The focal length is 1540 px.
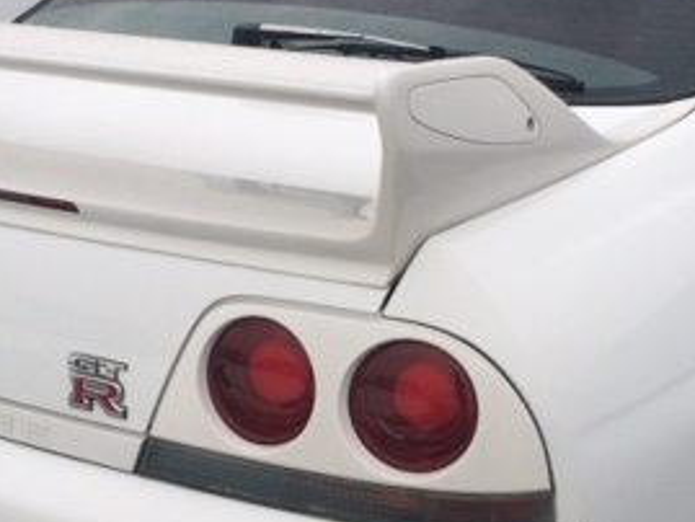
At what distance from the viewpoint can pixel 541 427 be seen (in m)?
1.70

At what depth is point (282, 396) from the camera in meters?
1.79

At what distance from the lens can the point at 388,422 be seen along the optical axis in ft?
5.70

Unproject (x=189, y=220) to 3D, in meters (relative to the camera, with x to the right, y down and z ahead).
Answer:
(-0.19, -0.05, 1.84)

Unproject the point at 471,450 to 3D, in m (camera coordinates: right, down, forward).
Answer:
(0.14, 0.21, 1.71)

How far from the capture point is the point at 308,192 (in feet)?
5.92

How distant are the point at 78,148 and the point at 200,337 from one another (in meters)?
0.32

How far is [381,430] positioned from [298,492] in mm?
124

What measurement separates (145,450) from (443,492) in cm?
38

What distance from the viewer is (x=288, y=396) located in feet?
5.86

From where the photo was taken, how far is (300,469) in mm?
1768

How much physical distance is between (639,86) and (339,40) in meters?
0.47

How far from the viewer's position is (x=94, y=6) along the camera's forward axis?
9.52 ft

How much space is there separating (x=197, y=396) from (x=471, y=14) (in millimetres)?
933

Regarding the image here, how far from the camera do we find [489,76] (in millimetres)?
1811

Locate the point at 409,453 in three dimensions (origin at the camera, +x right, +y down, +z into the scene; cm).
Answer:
(7, 22, 173)

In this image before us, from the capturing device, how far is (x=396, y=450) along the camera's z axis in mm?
1738
